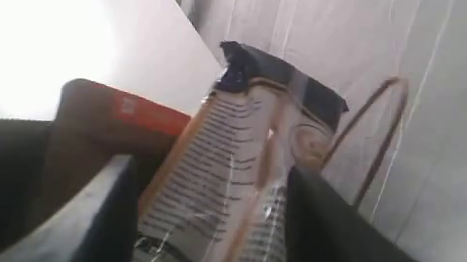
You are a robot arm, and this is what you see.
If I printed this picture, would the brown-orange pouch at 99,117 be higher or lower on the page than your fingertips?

higher

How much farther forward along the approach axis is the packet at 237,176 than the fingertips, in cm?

10.2 cm

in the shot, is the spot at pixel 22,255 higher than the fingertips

no

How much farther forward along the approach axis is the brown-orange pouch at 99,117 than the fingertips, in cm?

11.1 cm

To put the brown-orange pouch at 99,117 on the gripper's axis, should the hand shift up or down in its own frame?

down

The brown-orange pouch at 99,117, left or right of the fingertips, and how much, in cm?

left: 5.5 cm

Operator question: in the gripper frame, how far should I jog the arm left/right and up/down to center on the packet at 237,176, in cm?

right: 1.3 cm, down: 6.1 cm

